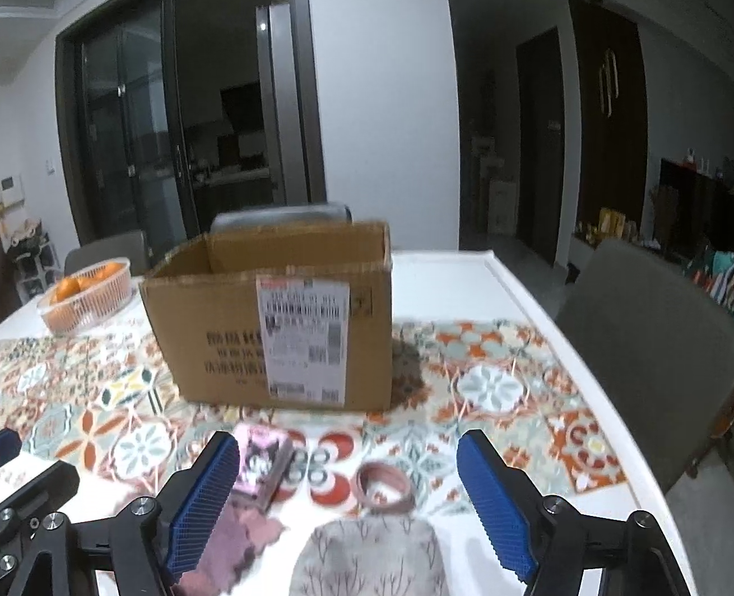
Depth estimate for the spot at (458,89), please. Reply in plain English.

1237 mm.

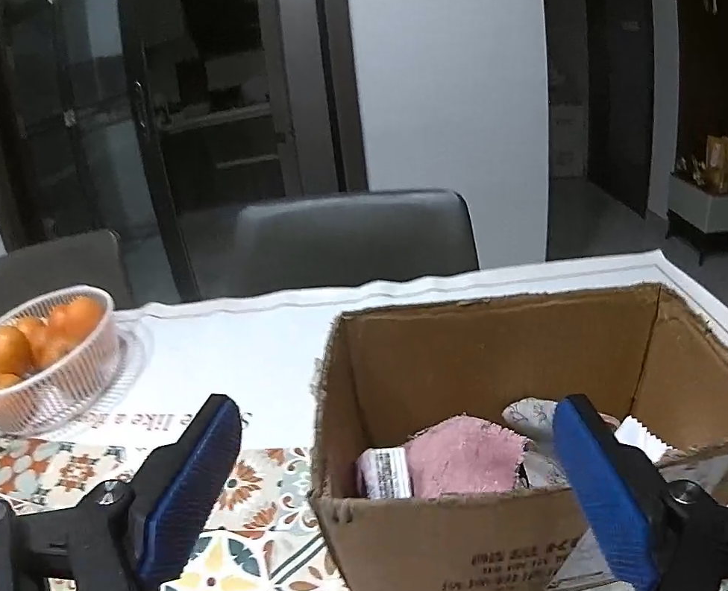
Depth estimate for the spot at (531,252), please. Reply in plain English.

1486 mm.

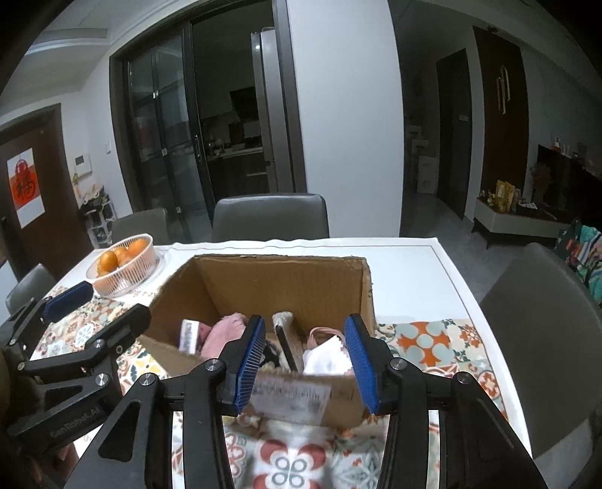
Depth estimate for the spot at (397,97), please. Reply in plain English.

964 mm.

